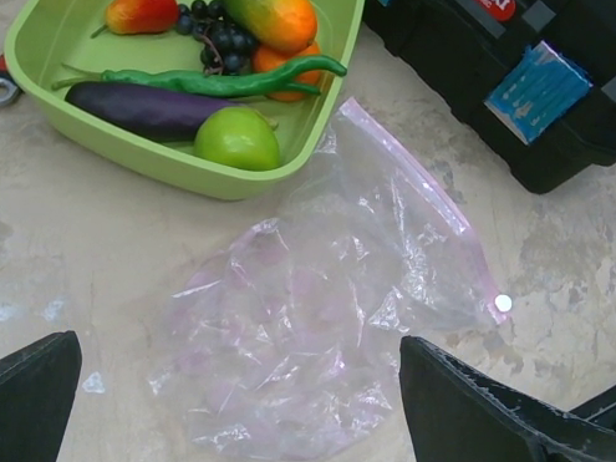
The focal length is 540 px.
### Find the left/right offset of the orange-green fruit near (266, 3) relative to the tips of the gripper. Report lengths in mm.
Right by 9 mm.

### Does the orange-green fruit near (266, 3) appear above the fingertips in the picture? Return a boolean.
True.

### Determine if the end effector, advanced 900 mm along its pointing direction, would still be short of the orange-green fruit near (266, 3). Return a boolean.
False

